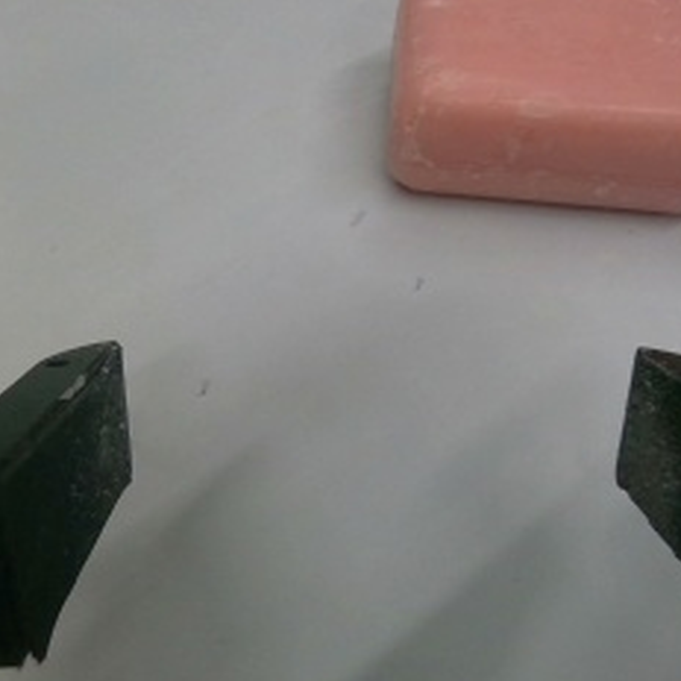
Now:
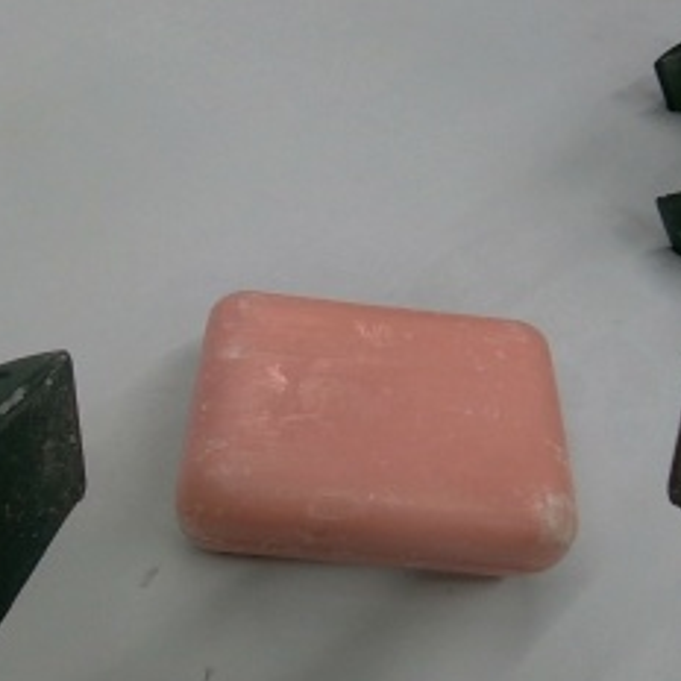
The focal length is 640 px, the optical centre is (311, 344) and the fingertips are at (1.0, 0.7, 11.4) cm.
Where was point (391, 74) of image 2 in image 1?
out of view
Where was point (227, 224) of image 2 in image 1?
out of view
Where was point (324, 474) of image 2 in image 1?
[532, 79]
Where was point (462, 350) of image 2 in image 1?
out of view
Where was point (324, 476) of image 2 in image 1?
[532, 81]
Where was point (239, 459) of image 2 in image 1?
[452, 70]
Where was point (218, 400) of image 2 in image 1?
[426, 32]
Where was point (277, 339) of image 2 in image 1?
out of view
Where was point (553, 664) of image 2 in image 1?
out of view
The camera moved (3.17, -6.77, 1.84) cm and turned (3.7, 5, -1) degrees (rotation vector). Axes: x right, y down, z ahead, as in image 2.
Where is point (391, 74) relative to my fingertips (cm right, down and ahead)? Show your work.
Match in image 1: out of view, so can't triangulate
Estimated depth ~ 23.8 cm
Right of the camera = (x - centre x) * depth / focal length = (391 - 311) * 23.8 / 640 = 3.0 cm
Down from the camera = (y - centre y) * depth / focal length = (74 - 344) * 23.8 / 640 = -10.0 cm
Offset = (right, down, depth) - fingertips = (3.0, -10.0, 23.8) - (1.0, 0.7, 11.4) = (2.0, -10.7, 12.4) cm
Between the fingers? no
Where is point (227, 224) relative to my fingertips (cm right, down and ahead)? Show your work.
Match in image 1: out of view, so can't triangulate
Estimated depth ~ 18.7 cm
Right of the camera = (x - centre x) * depth / focal length = (227 - 311) * 18.7 / 640 = -2.5 cm
Down from the camera = (y - centre y) * depth / focal length = (224 - 344) * 18.7 / 640 = -3.5 cm
Offset = (right, down, depth) - fingertips = (-2.5, -3.5, 18.7) - (1.0, 0.7, 11.4) = (-3.5, -4.2, 7.3) cm
Between the fingers? no
